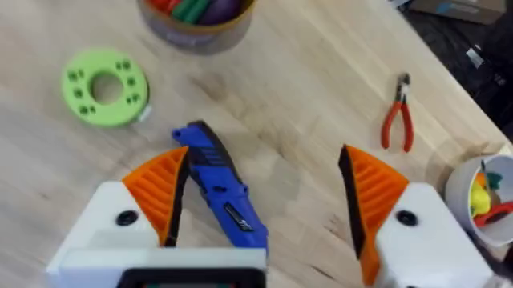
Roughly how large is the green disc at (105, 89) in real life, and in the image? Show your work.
Real span ≈ 8.8 cm
Endpoints: (105, 50), (105, 126)
Span in pixels = 126 - 50 = 76 px
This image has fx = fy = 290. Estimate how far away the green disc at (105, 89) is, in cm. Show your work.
Depth = focal length · real span / span in pixels = 290 · 8.8 / 76 = 33.6 cm
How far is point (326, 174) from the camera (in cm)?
46.0
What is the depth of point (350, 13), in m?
0.464
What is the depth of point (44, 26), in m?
0.333
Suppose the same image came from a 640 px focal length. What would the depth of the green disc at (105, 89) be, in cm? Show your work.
Depth = focal length · real span / span in pixels = 640 · 8.8 / 76 = 74.1 cm
